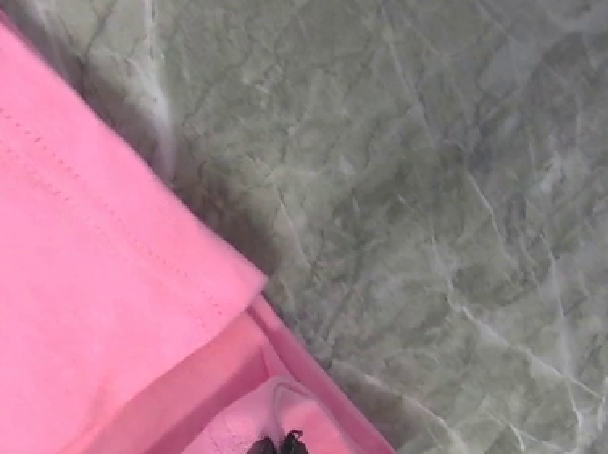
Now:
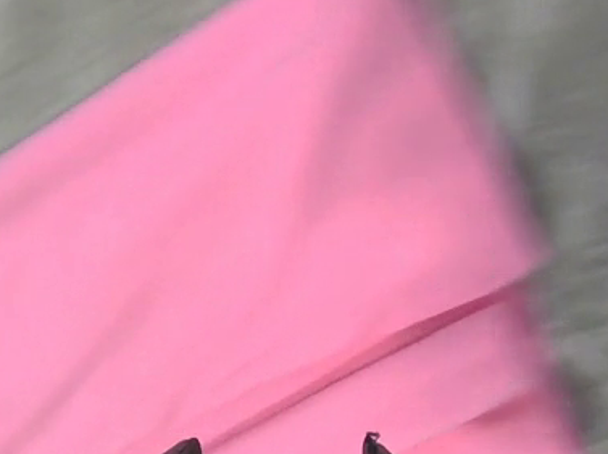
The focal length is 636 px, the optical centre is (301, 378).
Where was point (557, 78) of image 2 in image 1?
[208, 59]
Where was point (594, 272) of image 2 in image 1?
[344, 288]
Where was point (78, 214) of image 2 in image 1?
out of view
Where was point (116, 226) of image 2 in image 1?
out of view
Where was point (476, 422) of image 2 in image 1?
out of view
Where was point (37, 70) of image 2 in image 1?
out of view
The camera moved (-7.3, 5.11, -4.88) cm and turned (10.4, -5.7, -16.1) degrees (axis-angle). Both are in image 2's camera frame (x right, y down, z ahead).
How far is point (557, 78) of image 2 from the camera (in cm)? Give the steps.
Same point in image 1: (208, 59)
Lens distortion: small
Corrected for the turn = (208, 59) rotated by (-10.4, 5.7, 16.1) degrees = (345, 189)
Parallax in x = 345 − 557 = -212 px
Pixels from centre = 345 − 301 = 44 px
Depth = (focal length × move right − pixels from centre × move ahead) / parallax = (636 × (-7.3) − 44 × (-4.88)) / (-212) = (-4642.8 − (-214.72)) / (-212) = -4428.08 / (-212) = 20.9 cm
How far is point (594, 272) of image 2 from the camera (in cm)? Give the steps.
Same point in image 1: (344, 288)
Lens distortion: small
Corrected for the turn = (344, 288) rotated by (-10.4, 5.7, 16.1) degrees = (414, 427)
Parallax in x = 414 − 594 = -180 px
Pixels from centre = 414 − 301 = 113 px
Depth = (focal length × move right − pixels from centre × move ahead) / parallax = (636 × (-7.3) − 113 × (-4.88)) / (-180) = (-4642.8 − (-551.44)) / (-180) = -4091.36 / (-180) = 22.7 cm
